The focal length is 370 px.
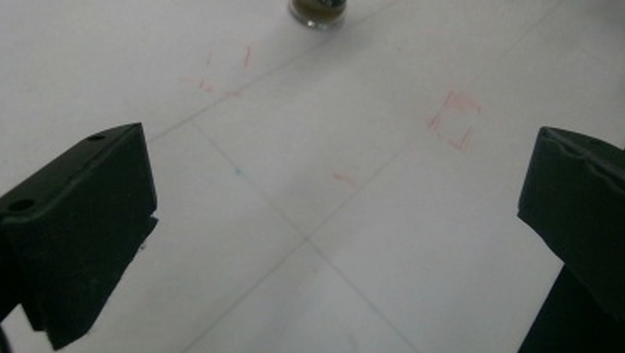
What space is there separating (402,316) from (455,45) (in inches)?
8.30

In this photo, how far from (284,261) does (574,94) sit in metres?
0.263

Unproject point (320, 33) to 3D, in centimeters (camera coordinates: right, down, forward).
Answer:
(0.5, -10.1, 25.9)

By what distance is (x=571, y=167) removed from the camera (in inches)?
2.86

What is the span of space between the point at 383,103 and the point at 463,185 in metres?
0.071

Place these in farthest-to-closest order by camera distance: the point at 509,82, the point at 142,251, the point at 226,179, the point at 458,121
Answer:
1. the point at 509,82
2. the point at 458,121
3. the point at 226,179
4. the point at 142,251

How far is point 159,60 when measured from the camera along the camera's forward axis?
21.9cm

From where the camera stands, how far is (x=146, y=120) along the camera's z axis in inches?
7.75

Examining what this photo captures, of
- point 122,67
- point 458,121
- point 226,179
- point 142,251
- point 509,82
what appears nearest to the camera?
point 142,251

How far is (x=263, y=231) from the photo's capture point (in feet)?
0.588

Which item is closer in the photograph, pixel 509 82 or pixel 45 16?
pixel 45 16

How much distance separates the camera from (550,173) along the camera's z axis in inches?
3.06

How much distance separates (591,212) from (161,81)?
20.9 cm

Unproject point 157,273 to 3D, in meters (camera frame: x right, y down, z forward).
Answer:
(-0.067, 0.042, 0.160)

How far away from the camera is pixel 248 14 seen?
0.254 m

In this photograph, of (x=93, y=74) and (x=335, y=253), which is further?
(x=93, y=74)

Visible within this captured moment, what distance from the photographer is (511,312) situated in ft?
0.605

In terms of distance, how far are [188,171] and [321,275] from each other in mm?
84

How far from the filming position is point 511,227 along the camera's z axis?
0.688 feet

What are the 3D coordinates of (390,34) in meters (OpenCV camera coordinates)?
(0.058, -0.105, 0.273)

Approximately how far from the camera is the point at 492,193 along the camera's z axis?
21.9 centimetres

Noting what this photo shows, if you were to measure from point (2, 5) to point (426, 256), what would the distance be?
0.279 metres

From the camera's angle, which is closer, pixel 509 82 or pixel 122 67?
pixel 122 67
